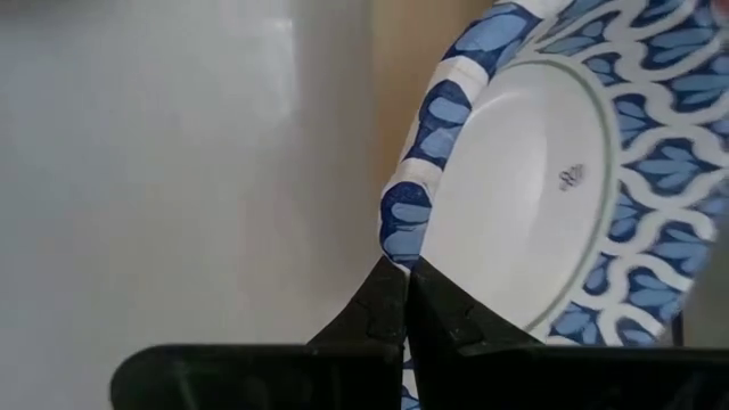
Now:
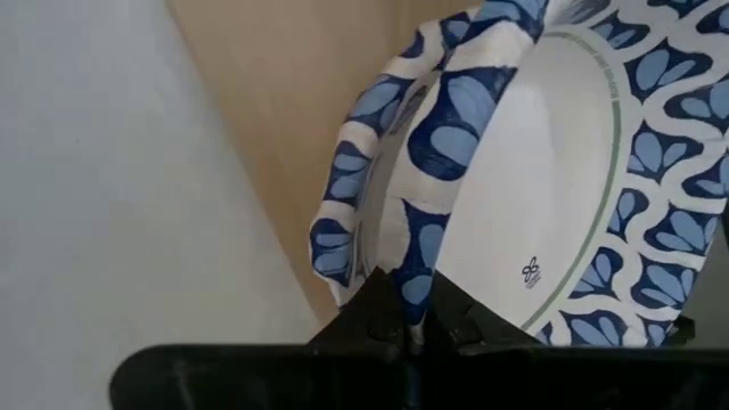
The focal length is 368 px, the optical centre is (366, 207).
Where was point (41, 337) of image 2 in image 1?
[92, 296]
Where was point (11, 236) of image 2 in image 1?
[109, 200]
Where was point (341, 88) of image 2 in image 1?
hidden
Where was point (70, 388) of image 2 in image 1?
[94, 351]
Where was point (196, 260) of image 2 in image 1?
[248, 264]
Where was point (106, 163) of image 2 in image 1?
[211, 162]
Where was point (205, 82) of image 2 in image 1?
[311, 121]
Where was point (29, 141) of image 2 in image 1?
[160, 128]
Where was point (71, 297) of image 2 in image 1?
[132, 267]
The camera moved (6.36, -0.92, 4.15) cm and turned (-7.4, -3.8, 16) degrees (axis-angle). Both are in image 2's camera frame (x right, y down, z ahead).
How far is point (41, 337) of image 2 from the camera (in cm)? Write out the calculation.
Same point in image 1: (92, 296)
Lens distortion: small
With the camera's turn undone = (92, 296) rotated by (7.4, 3.8, -16) degrees = (162, 308)
Parallax in x = 162 − 41 = 121 px
Pixels from centre = 162 − 366 = -204 px
Depth = (focal length × move right − pixels from centre × move ahead) ÷ parallax = (368 × 6.36 − (-204) × 4.15) ÷ 121 = (2340.48 − (-846.6)) ÷ 121 = 3187.08 ÷ 121 = 26.3 cm
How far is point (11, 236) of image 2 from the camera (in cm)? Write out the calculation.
Same point in image 1: (109, 200)
Lens distortion: small
With the camera's turn undone = (109, 200) rotated by (7.4, 3.8, -16) degrees = (145, 219)
Parallax in x = 145 − 11 = 134 px
Pixels from centre = 145 − 366 = -221 px
Depth = (focal length × move right − pixels from centre × move ahead) ÷ parallax = (368 × 6.36 − (-221) × 4.15) ÷ 134 = (2340.48 − (-917.15)) ÷ 134 = 3257.63 ÷ 134 = 24.3 cm
